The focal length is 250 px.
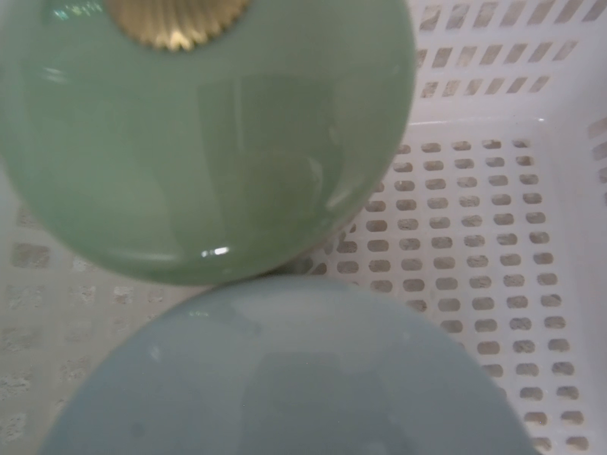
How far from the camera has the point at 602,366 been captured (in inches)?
4.08

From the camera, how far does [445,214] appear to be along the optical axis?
120 mm

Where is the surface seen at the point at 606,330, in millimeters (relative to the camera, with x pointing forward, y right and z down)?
(106, 135, 43)

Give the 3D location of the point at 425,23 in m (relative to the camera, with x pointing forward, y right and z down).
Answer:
(0.101, 0.048, -0.075)

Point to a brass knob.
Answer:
(179, 21)

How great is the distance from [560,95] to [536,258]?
0.249 feet

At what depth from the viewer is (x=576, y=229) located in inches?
4.48

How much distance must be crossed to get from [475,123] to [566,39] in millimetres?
40

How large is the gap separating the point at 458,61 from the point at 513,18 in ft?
0.07

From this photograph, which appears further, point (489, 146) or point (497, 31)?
point (489, 146)

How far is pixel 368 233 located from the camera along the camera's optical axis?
0.12m

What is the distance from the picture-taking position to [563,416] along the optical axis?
4.00 inches

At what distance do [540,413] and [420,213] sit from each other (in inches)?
3.69

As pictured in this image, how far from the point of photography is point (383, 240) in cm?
12.0

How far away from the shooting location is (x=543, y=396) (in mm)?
103

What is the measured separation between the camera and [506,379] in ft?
0.34
